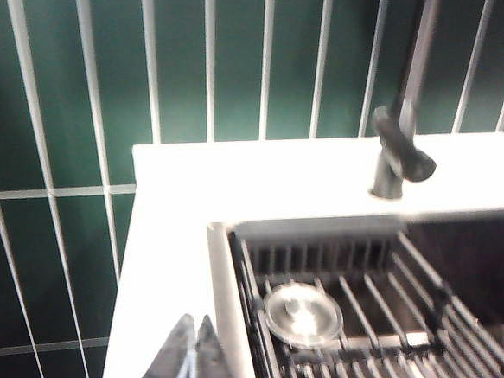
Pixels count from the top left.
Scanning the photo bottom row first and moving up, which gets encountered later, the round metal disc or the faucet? the faucet
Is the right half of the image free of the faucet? no
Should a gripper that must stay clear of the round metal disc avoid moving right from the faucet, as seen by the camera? no
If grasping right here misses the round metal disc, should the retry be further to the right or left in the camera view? right
